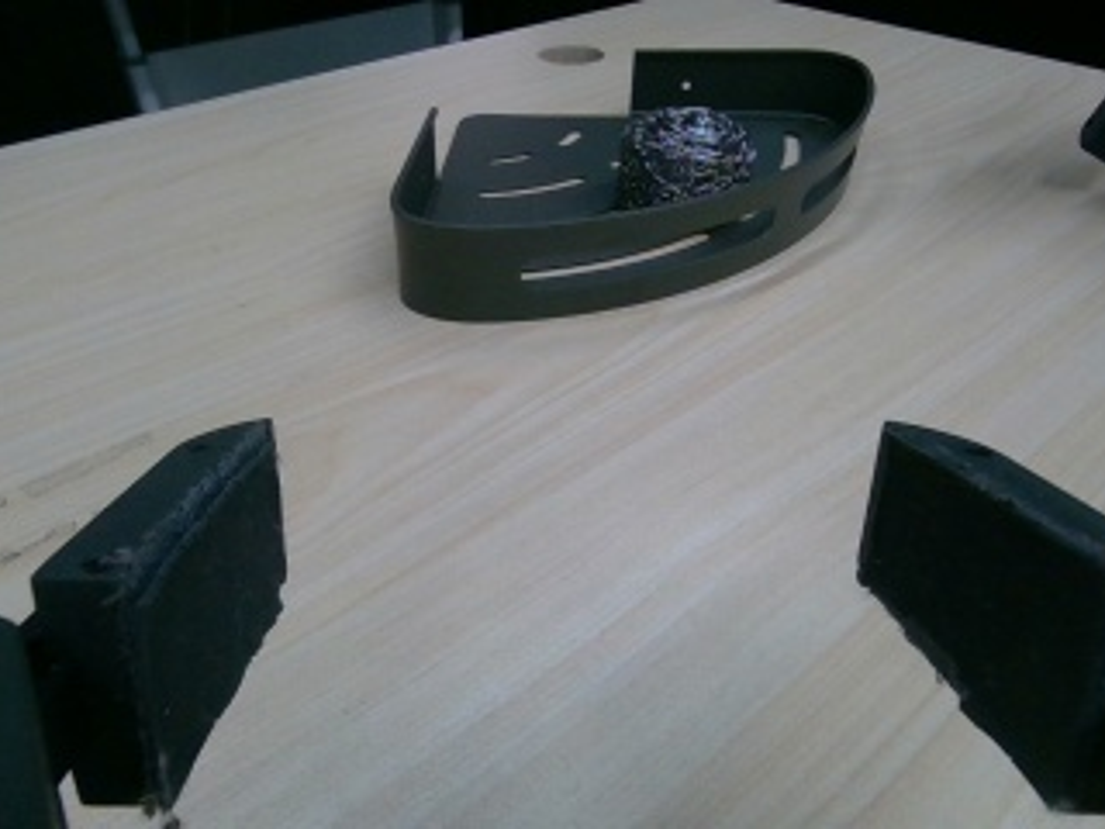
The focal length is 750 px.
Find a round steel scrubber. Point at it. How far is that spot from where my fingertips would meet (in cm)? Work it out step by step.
Where the fingertips would meet: at (571, 464), depth ≈ 11.4 cm
Round steel scrubber: at (688, 150), depth ≈ 32.5 cm
Forward = object depth - fingertip depth = 32.5 - 11.4 = 21.1 cm
Right of the fingertips ≈ 6.9 cm
Down from the fingertips ≈ -12.2 cm
Distance = √(forward² + right² + down²) = √(21.1² + 6.9² + (-12.2)²) = 25.3 cm
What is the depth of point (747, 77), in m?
0.431
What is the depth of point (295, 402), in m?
0.260
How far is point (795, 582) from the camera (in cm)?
20.1
